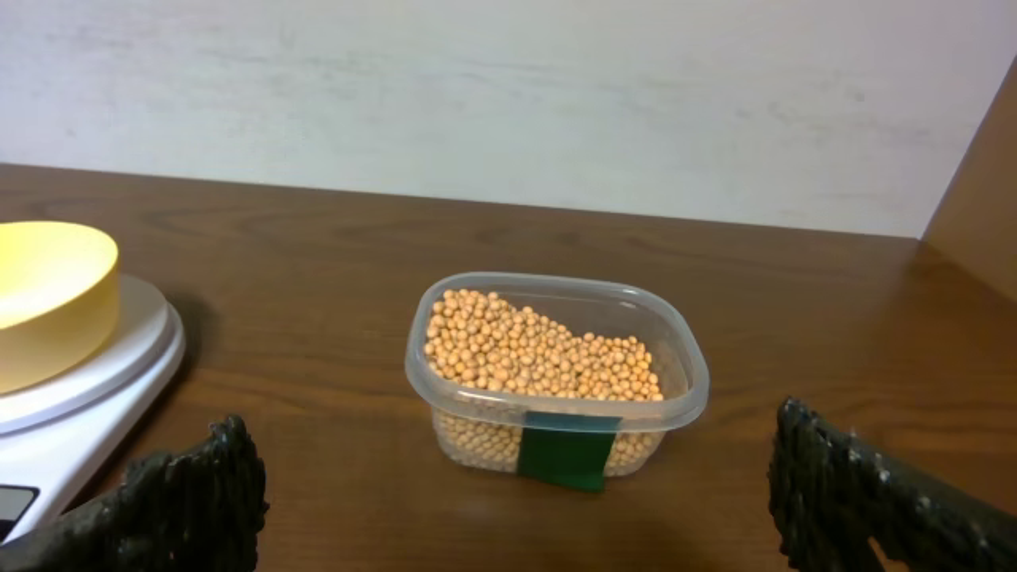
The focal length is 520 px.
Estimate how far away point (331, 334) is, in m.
0.383
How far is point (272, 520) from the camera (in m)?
0.256
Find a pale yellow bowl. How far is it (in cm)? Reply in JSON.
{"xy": [58, 255], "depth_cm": 30.8}
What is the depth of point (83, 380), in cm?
27.3
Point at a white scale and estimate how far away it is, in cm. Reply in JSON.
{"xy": [69, 415], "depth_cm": 26.8}
